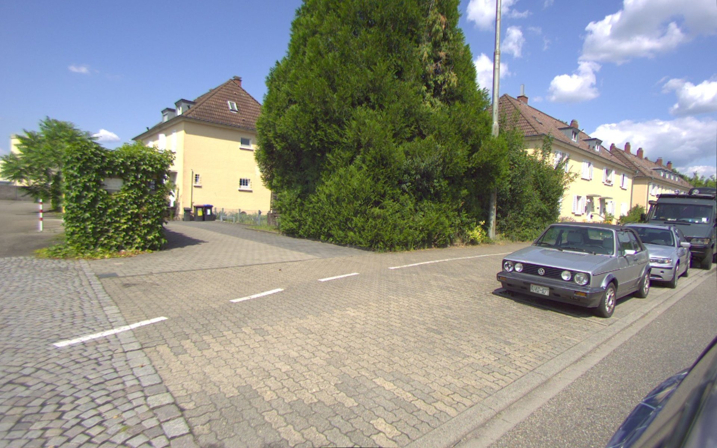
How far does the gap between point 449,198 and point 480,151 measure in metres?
1.87

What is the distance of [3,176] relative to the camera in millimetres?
20433

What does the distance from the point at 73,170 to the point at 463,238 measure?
12170 mm

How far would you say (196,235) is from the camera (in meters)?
13.9

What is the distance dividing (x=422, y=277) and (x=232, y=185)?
21271 mm

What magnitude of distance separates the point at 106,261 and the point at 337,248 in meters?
6.06

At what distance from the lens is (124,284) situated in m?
6.21

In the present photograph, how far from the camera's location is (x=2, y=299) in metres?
4.99

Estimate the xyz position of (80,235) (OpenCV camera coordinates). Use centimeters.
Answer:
(-631, 36, 855)

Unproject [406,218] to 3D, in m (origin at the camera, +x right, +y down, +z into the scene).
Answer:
(1.70, -0.05, 11.87)

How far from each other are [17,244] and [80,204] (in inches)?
90.1

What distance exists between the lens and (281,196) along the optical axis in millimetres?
15154

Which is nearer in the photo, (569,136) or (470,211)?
(470,211)

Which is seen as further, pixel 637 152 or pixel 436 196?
pixel 637 152

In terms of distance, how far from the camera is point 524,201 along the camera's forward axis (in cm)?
1742

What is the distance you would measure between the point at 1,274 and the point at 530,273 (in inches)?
355

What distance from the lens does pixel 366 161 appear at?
38.2 feet

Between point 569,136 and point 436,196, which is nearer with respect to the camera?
point 436,196

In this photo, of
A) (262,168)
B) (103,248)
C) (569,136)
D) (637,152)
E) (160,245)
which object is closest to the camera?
(103,248)

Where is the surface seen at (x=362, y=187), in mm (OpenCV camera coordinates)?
(281, -950, 11485)

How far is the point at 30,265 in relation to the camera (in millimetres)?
7203

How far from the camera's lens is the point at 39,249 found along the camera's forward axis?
8.61 metres

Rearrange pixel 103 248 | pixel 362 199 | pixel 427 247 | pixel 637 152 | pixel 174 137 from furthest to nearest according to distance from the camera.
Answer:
pixel 637 152 > pixel 174 137 > pixel 427 247 > pixel 362 199 > pixel 103 248
